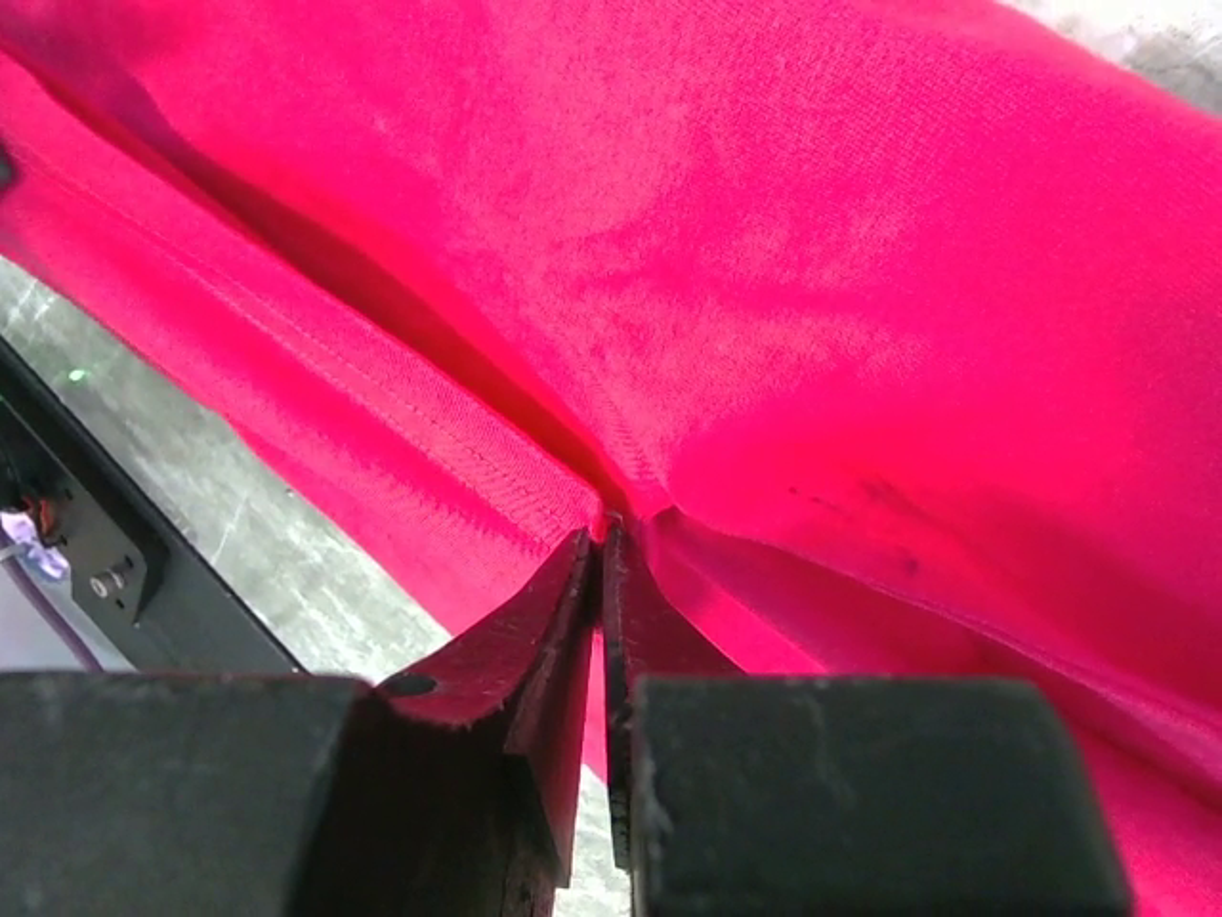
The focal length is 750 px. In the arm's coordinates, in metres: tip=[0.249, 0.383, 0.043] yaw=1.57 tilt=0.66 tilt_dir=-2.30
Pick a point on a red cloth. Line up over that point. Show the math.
Red cloth: pixel (825, 287)
Going straight down, the gripper lands at: (624, 525)
Offset right in the picture ≈ 0.036 m
Offset up in the picture ≈ 0.054 m
Picture right, in the arm's axes = (cos(yaw), sin(yaw)) = (cos(1.57), sin(1.57)) = (0.001, 1.000)
Picture up, in the arm's axes = (-sin(yaw), cos(yaw)) = (-1.000, 0.001)
Move = offset right · picture right + offset up · picture up = 0.036 · (0.001, 1.000) + 0.054 · (-1.000, 0.001) = (-0.054, 0.036) m
Target = tip + move = (0.249, 0.383) + (-0.054, 0.036) = (0.195, 0.419) m
Distance to move = √((-0.054)² + 0.036²) = 0.065 m
Lined up to begin with (within 0.02 m)? 0.065 ≥ 0.02, so no
